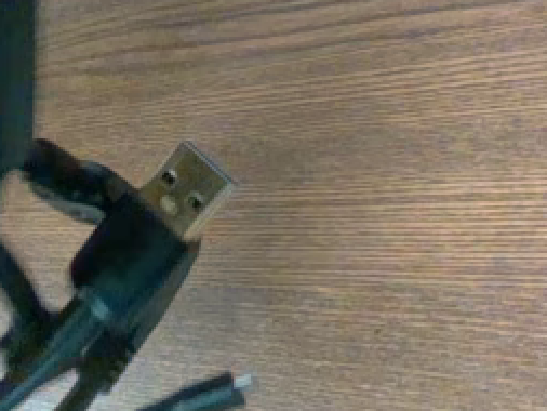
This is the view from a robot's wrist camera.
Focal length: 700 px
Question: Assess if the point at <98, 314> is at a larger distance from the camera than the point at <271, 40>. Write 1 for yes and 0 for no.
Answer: 0

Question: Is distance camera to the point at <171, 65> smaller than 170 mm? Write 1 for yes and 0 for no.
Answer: 0

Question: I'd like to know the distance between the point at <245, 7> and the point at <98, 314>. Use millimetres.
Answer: 213 mm

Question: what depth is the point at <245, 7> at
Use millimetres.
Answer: 328 mm

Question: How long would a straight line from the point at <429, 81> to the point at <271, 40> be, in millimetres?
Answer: 75 mm

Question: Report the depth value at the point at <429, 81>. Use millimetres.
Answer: 284 mm

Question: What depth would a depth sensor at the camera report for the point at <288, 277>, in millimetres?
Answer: 294 mm

